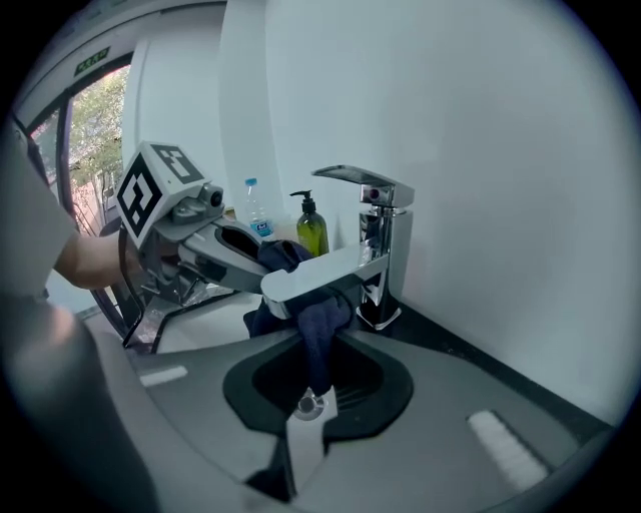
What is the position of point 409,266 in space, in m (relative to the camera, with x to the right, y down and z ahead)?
(0.128, 0.023, 0.207)

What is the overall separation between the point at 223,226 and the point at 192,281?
71 mm

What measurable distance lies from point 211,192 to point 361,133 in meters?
0.23

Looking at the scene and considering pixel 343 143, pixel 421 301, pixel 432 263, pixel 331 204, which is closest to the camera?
pixel 432 263

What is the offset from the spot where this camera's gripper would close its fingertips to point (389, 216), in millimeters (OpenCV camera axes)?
(66, -83, 22)

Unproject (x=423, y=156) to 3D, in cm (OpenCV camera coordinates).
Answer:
(11.9, -11.2, 14.4)

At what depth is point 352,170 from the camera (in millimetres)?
83

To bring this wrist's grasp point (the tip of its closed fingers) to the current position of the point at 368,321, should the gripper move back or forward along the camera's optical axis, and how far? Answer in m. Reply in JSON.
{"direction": "forward", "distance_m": 0.081}

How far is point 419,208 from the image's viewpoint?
17.2 cm

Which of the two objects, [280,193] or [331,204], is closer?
[331,204]

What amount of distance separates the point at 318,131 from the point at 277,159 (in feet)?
1.00

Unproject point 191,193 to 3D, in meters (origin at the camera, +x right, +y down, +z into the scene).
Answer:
(-0.128, -0.055, 0.115)

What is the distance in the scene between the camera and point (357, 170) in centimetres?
8.3

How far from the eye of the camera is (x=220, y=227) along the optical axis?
0.481ft

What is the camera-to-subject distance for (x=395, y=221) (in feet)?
0.42

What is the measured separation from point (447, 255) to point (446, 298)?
0.06 meters

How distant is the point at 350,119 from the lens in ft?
0.69

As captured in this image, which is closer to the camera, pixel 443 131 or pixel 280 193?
pixel 443 131

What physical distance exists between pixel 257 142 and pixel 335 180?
425 millimetres

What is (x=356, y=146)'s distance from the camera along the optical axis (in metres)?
0.22

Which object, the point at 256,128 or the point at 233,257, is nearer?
the point at 233,257

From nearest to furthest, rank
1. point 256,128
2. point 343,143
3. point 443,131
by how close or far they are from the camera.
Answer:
1. point 443,131
2. point 343,143
3. point 256,128

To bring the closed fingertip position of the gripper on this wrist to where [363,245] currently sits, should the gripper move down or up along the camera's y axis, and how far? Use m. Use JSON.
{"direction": "up", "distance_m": 0.058}

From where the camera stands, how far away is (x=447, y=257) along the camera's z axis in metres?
0.16

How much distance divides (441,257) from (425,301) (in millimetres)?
76

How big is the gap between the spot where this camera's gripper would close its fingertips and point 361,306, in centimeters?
10.7

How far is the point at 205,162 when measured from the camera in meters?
0.62
